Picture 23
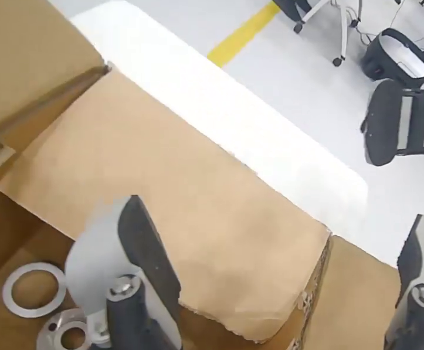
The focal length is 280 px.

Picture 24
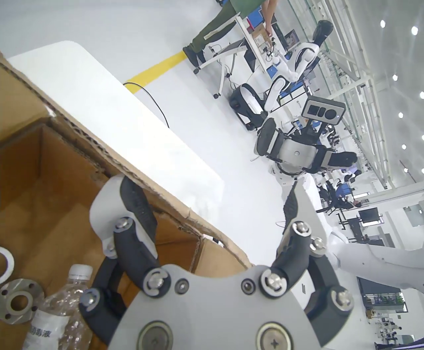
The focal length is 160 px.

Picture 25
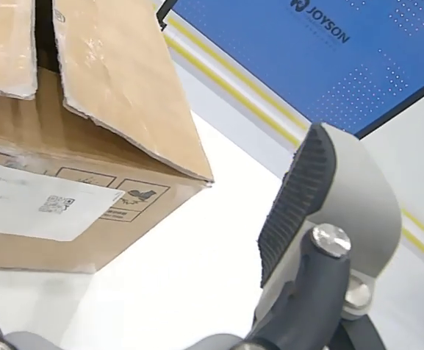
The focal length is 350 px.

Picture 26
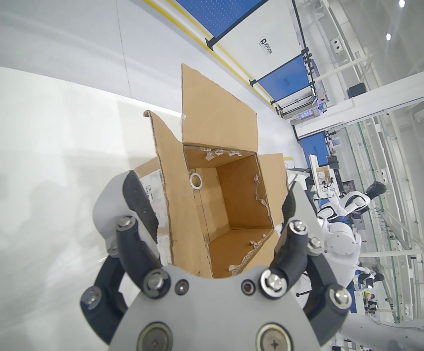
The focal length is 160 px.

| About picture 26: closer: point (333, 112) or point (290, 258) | Point (290, 258) |
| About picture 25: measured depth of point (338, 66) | 216.6 cm |
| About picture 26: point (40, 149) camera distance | 23.6 cm |
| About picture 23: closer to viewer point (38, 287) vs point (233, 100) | Point (38, 287) |
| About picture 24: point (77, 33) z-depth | 100.2 cm |
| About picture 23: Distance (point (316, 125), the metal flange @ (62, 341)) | 165.3 cm |
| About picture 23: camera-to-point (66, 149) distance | 23.0 cm |
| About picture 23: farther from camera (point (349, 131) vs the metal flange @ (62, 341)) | Point (349, 131) |
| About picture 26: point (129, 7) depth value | 116.2 cm |
